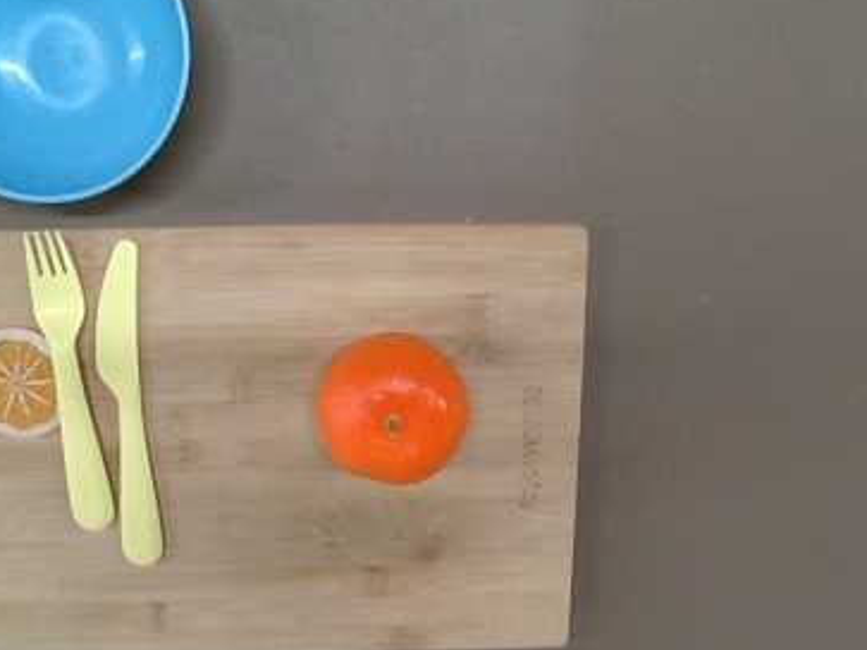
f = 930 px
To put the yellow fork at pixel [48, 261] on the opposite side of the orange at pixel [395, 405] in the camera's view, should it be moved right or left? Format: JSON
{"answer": "right"}

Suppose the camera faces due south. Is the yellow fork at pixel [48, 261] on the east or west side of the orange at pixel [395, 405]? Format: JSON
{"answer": "east"}

